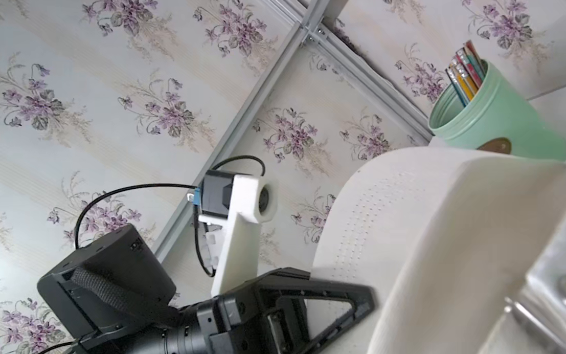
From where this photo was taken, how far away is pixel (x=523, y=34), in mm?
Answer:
510 millimeters
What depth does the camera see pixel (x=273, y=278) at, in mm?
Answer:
246 millimeters
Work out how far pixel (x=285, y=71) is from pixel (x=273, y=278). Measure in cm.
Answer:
62.7 centimeters
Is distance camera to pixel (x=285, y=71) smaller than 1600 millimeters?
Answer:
Yes
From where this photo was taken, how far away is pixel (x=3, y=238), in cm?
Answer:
67.4 centimeters
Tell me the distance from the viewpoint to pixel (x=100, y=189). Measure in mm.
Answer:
714 millimeters
